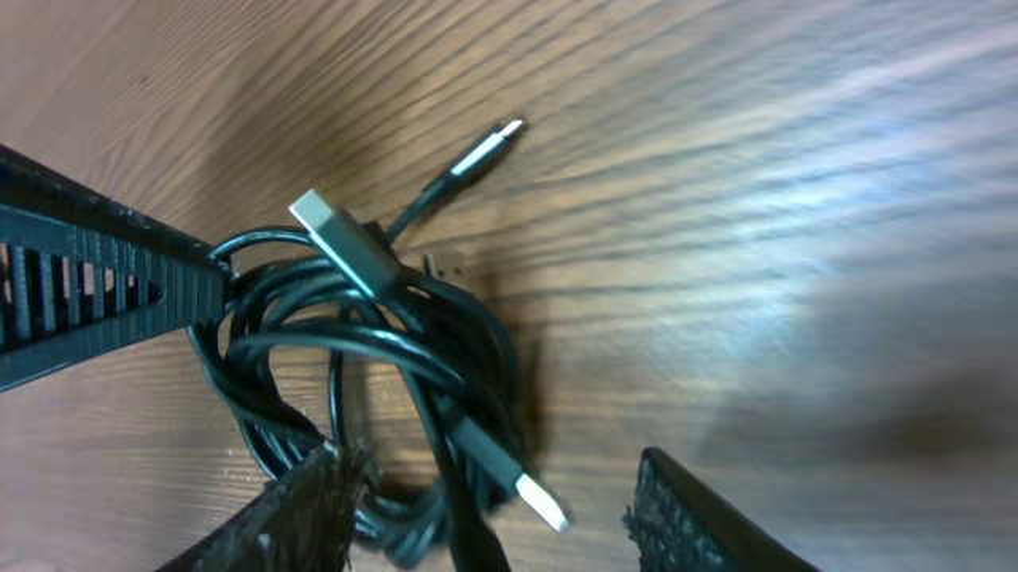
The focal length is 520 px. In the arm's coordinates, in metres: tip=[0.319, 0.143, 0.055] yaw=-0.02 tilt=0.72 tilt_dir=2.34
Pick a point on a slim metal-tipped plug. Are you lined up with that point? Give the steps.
Slim metal-tipped plug: pixel (552, 510)
Where the gripper would land if it went straight down: (620, 415)
Gap right in the picture ~ -0.017 m
Gap up in the picture ~ -0.029 m
Picture right, in the arm's axes = (cos(yaw), sin(yaw)) = (cos(-0.02), sin(-0.02)) = (1.000, -0.020)
Picture up, in the arm's axes = (-sin(yaw), cos(yaw)) = (0.020, 1.000)
Move = gap right * picture right + gap up * picture up = -0.017 * (1.000, -0.020) + (-0.029) * (0.020, 1.000) = (-0.018, -0.029) m
Target = tip + move = (0.319, 0.143) + (-0.018, -0.029) = (0.301, 0.114) m
Distance to move = sqrt((-0.018)**2 + (-0.029)**2) = 0.034 m
Lined up (within 0.02 m)? 0.034 >= 0.02, so no
